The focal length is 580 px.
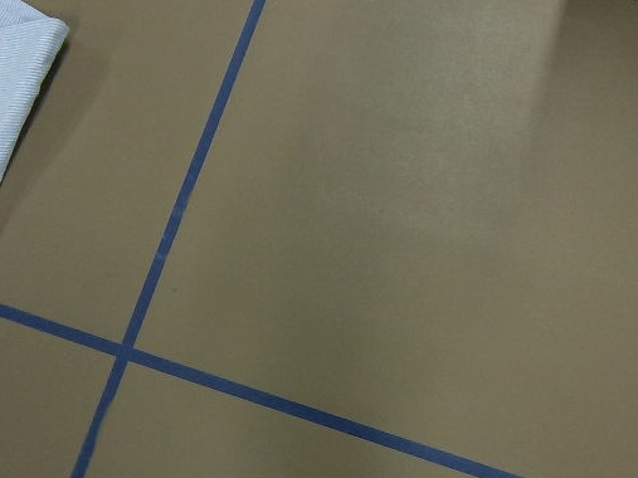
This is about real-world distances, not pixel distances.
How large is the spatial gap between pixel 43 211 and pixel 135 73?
0.137m

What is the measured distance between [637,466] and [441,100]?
1.025ft

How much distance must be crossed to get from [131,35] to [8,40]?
0.101 meters

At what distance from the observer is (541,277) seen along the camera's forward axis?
0.441 m

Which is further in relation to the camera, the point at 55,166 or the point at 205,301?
the point at 55,166

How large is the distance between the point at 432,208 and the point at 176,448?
0.266 meters

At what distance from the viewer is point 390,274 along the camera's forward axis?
1.475 feet

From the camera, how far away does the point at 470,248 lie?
0.449 metres

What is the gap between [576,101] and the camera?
0.465 m

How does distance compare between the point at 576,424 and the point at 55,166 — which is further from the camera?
the point at 55,166

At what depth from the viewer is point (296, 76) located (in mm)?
486

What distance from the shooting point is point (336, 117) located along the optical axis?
1.565ft

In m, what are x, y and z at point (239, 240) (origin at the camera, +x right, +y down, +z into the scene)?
(-0.063, 0.002, 0.463)

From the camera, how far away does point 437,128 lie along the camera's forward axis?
46.9 centimetres

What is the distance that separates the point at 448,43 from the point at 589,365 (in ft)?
0.917

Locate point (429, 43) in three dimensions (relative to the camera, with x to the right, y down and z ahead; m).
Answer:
(0.093, -0.164, 0.483)

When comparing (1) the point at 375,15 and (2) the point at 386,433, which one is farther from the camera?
(1) the point at 375,15

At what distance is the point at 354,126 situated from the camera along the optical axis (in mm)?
475

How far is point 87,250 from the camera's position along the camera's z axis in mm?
470

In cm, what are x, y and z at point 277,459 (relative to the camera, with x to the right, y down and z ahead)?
(-3.0, 16.3, 43.0)

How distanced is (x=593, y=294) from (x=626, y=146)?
0.123 m
